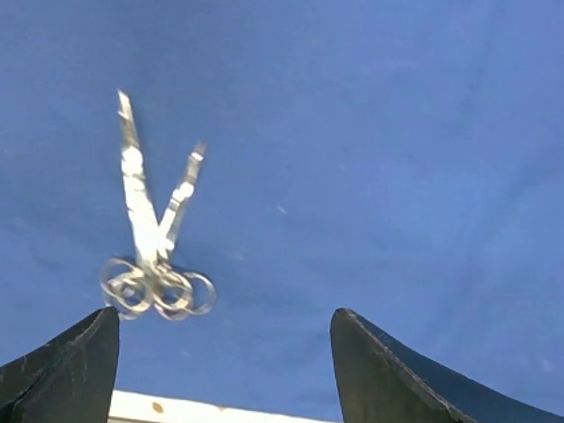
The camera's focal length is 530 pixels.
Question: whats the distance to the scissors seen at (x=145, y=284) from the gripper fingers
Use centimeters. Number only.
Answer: 23.0

